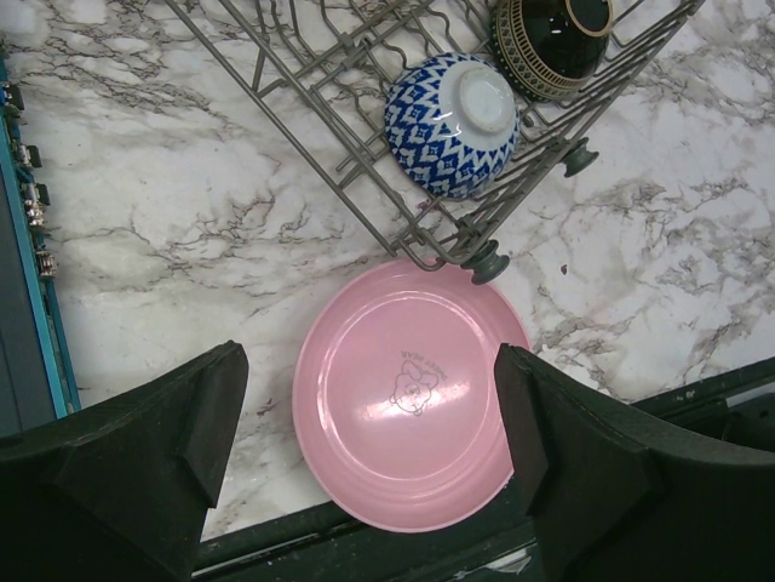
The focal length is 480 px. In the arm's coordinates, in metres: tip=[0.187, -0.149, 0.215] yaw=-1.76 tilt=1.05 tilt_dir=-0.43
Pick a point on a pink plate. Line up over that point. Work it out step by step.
Pink plate: pixel (396, 415)
Going straight down, the gripper lands at: (271, 357)
Offset right in the picture ≈ 0.096 m
Offset up in the picture ≈ -0.045 m
Picture right, in the arm's axes = (cos(yaw), sin(yaw)) = (cos(-1.76), sin(-1.76)) = (-0.188, -0.982)
Picture up, in the arm's axes = (-sin(yaw), cos(yaw)) = (0.982, -0.188)
Move = offset right × picture right + offset up × picture up = 0.096 × (-0.188, -0.982) + (-0.045) × (0.982, -0.188) = (-0.062, -0.086) m
Goal = tip + move = (0.187, -0.149) + (-0.062, -0.086) = (0.125, -0.235) m
Length of the move = √((-0.062)² + (-0.086)²) = 0.106 m
Lined up to begin with (within 0.02 m)? 0.106 ≥ 0.02, so no
